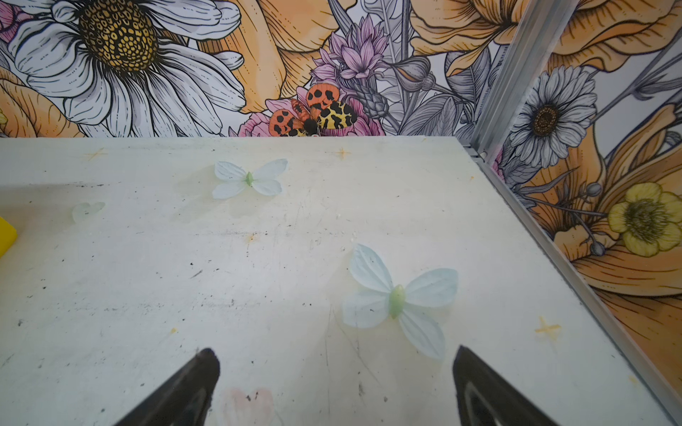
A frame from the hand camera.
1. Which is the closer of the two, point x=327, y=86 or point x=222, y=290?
Looks like point x=222, y=290.
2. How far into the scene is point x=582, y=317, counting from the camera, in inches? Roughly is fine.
Estimated at 8 inches.
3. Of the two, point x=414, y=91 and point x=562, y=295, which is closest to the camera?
Point x=562, y=295, I think.
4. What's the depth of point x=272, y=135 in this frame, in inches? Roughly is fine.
The camera is 16 inches from point x=272, y=135.
